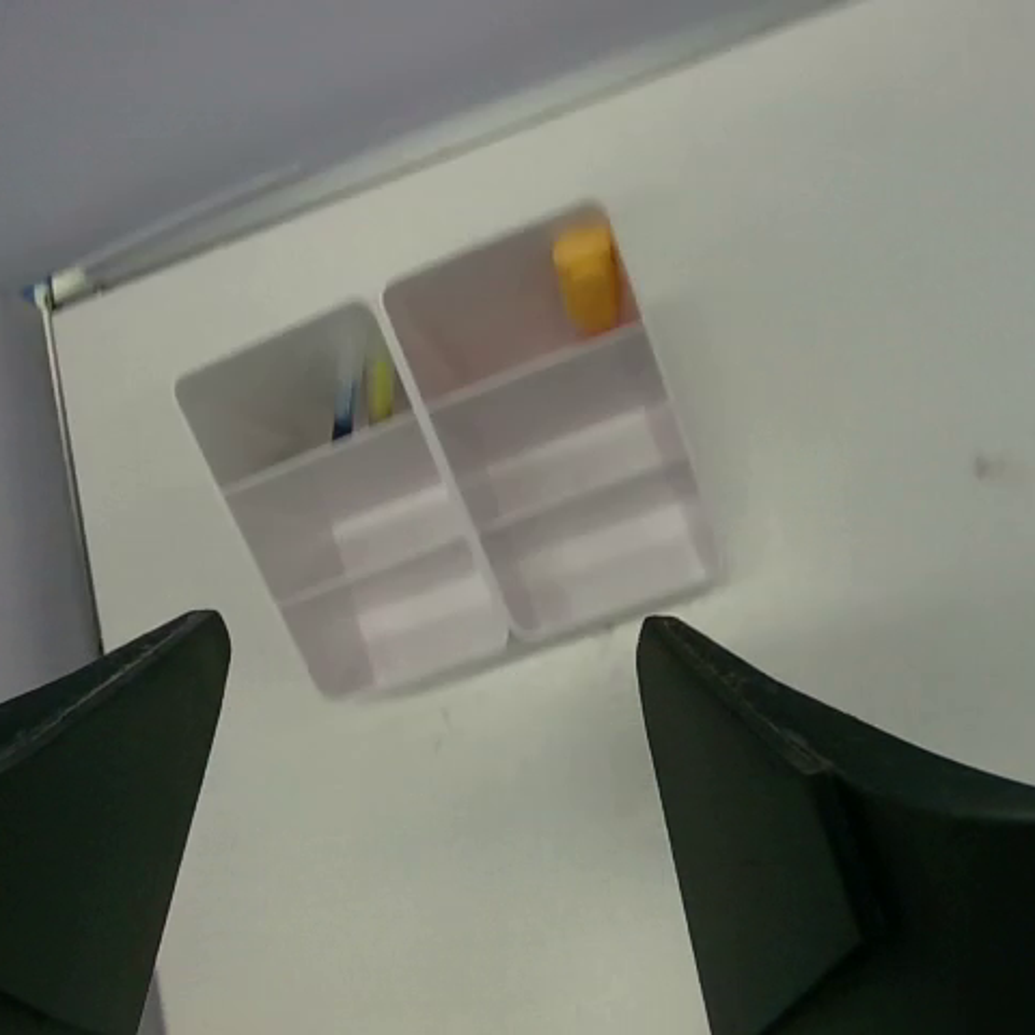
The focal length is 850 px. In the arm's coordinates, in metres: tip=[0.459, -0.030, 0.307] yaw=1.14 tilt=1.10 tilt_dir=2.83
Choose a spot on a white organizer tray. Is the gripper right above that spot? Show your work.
White organizer tray: pixel (537, 421)
Where the gripper would land: (583, 681)
Offset right in the image ≈ -0.014 m
Offset up in the image ≈ 0.118 m
Image right, in the arm's axes = (cos(yaw), sin(yaw)) = (cos(1.14), sin(1.14)) = (0.418, 0.909)
Image up, in the arm's axes = (-sin(yaw), cos(yaw)) = (-0.909, 0.418)
Move = offset right × image right + offset up × image up = -0.014 × (0.418, 0.909) + 0.118 × (-0.909, 0.418) = (-0.113, 0.037) m
Goal = tip + move = (0.459, -0.030) + (-0.113, 0.037) = (0.346, 0.007) m
Length of the move = √((-0.113)² + 0.037²) = 0.119 m
Lined up (within 0.02 m)? 0.119 ≥ 0.02, so no
